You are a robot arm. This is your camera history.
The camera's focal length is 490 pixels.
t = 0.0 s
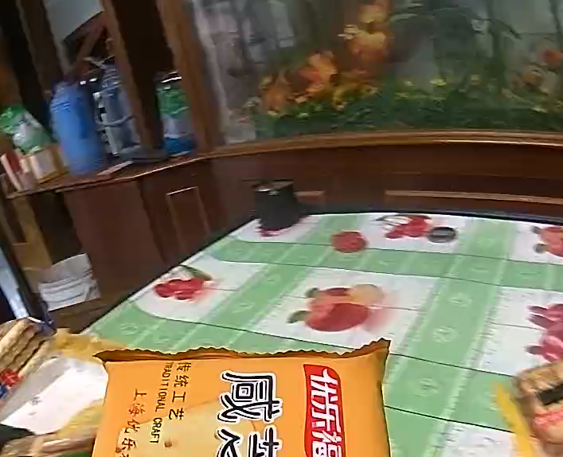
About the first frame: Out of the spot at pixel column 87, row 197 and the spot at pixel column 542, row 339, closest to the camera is the spot at pixel column 542, row 339.
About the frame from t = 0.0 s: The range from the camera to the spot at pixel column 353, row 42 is 1.26 m.
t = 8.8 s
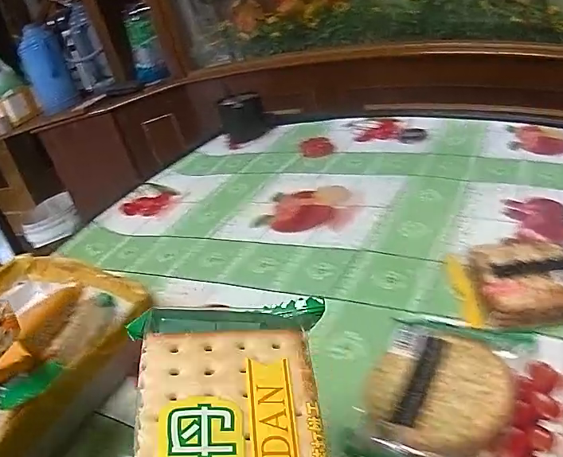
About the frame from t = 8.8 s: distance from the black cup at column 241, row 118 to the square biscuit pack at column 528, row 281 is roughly 0.46 m
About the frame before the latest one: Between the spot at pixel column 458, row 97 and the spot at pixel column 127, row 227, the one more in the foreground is the spot at pixel column 458, row 97.
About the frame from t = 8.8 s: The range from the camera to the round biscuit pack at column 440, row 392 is 0.21 m.
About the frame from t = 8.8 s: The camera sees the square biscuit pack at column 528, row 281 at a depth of 0.26 m.
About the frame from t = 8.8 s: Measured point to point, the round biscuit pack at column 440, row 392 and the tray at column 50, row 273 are 0.32 m apart.
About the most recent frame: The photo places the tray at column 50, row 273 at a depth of 0.38 m.
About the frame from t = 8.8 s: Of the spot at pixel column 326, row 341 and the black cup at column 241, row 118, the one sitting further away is the black cup at column 241, row 118.
